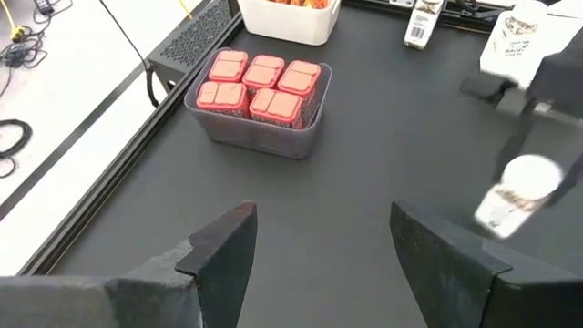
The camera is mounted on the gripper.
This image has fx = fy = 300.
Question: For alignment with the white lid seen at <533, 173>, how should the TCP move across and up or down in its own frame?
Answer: Right 8.9 inches and down 1.9 inches

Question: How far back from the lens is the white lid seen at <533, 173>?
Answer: About 11.4 inches

